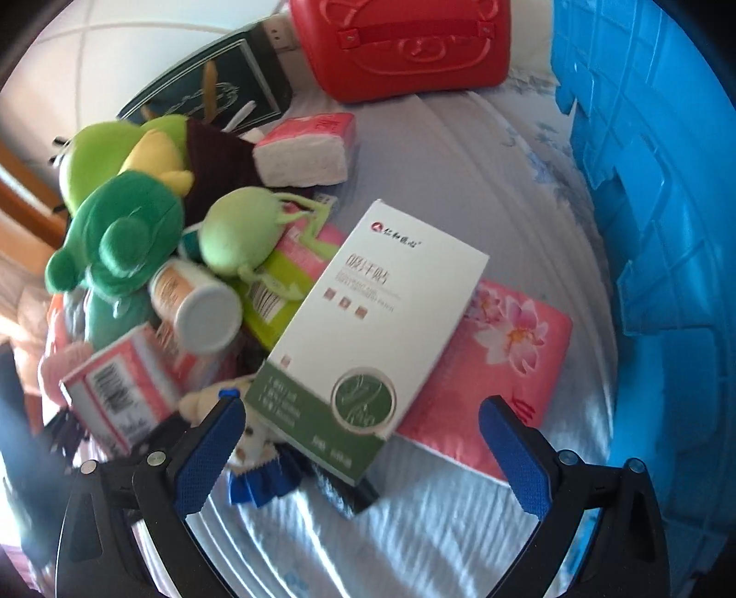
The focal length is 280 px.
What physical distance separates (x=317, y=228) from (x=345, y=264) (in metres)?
0.054

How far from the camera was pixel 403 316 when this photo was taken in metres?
0.132

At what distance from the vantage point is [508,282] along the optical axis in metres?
0.188

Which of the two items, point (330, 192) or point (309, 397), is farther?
point (330, 192)

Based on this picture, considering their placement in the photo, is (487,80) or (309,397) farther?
(487,80)

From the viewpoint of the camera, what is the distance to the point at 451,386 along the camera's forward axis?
0.137m

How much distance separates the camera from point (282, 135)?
21.1 cm

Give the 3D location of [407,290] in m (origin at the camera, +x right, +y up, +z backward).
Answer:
(0.021, 0.009, -0.134)

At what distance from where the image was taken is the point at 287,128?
216 mm

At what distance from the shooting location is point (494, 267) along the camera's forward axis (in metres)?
0.194

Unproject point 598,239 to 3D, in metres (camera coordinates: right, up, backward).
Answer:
(0.209, 0.062, -0.183)

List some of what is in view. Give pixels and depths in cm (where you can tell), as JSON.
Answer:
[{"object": "white-and-green box", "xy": [368, 331], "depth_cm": 13.3}, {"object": "blue crate", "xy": [652, 229]}, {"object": "red case", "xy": [405, 41]}, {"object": "flowered pink tissue pack", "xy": [497, 359], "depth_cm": 13.5}]

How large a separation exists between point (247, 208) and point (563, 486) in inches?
8.06

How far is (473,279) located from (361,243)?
60mm

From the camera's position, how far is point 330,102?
0.317 metres

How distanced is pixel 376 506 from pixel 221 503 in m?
0.131

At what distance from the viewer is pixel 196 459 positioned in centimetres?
6.3
